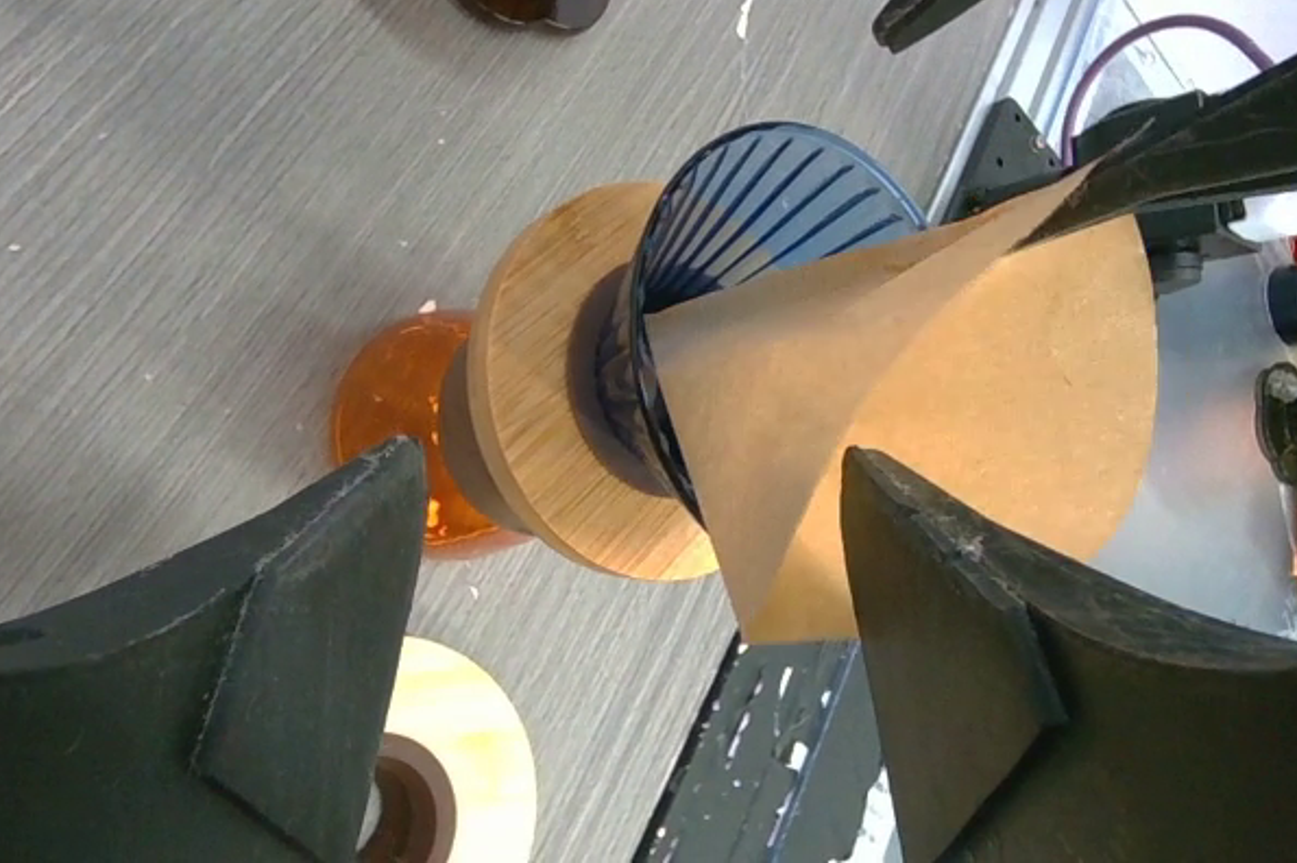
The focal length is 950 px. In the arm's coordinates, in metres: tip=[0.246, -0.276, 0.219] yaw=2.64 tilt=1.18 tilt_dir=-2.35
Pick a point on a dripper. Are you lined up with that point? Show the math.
Dripper: pixel (768, 223)
Where the gripper would land if it went straight down: (297, 511)
Error right in the picture ≈ 0.061 m
Error up in the picture ≈ 0.062 m
Picture right, in the arm's axes = (cos(yaw), sin(yaw)) = (cos(2.64), sin(2.64)) = (-0.877, 0.481)
Picture up, in the arm's axes = (-sin(yaw), cos(yaw)) = (-0.481, -0.877)
Move = error right · picture right + error up · picture up = 0.061 · (-0.877, 0.481) + 0.062 · (-0.481, -0.877) = (-0.083, -0.025) m
Goal = tip + move = (0.246, -0.276) + (-0.083, -0.025) = (0.163, -0.301) m
Distance to move = √((-0.083)² + (-0.025)²) = 0.087 m
Lined up (within 0.02 m)? 0.087 ≥ 0.02, so no
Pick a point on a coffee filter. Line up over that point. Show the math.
Coffee filter: pixel (940, 386)
Where the gripper would land if it went straight down: (297, 511)
Error right in the picture ≈ 0.054 m
Error up in the picture ≈ 0.015 m
Picture right, in the arm's axes = (cos(yaw), sin(yaw)) = (cos(2.64), sin(2.64)) = (-0.877, 0.481)
Picture up, in the arm's axes = (-sin(yaw), cos(yaw)) = (-0.481, -0.877)
Move = error right · picture right + error up · picture up = 0.054 · (-0.877, 0.481) + 0.015 · (-0.481, -0.877) = (-0.055, 0.013) m
Goal = tip + move = (0.246, -0.276) + (-0.055, 0.013) = (0.191, -0.263) m
Distance to move = √((-0.055)² + 0.013²) = 0.057 m
Lined up before the move (within 0.02 m)? 0.057 ≥ 0.02, so no
